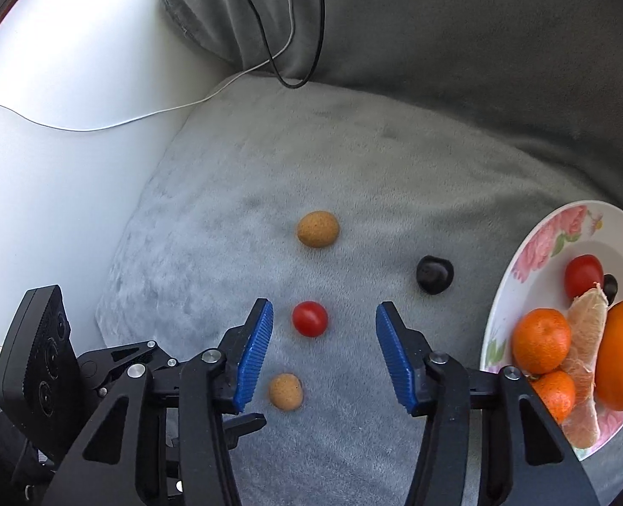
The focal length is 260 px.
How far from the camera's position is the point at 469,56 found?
121 mm

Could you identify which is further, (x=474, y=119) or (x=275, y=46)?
(x=275, y=46)

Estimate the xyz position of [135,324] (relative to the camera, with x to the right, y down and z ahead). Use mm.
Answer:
(-225, 94, 270)

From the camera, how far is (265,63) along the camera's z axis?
27.5cm

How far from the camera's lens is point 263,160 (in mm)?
240

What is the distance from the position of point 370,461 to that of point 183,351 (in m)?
0.20

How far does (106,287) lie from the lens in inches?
12.73

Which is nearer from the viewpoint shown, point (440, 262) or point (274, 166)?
point (440, 262)

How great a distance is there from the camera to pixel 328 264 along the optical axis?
0.628 ft

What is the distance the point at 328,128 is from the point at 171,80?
26.8 centimetres

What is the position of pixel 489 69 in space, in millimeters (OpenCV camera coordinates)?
(128, -131, 120)

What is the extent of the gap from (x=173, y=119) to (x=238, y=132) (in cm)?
15.2

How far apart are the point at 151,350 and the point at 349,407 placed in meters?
0.15

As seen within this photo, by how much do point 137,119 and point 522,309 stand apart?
467mm

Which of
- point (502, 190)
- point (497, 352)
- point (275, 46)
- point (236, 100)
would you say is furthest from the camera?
point (236, 100)

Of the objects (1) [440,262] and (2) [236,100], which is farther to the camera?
(2) [236,100]

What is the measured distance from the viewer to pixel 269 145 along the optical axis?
9.53 inches

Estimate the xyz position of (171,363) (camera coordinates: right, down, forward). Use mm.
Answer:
(-100, 80, 156)

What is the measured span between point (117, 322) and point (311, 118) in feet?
1.21

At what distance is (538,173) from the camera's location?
0.13 meters

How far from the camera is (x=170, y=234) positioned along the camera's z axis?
0.28 meters

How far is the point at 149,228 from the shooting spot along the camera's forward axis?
299 mm

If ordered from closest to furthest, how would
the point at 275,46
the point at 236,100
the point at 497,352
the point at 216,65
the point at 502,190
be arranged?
the point at 497,352, the point at 502,190, the point at 275,46, the point at 236,100, the point at 216,65
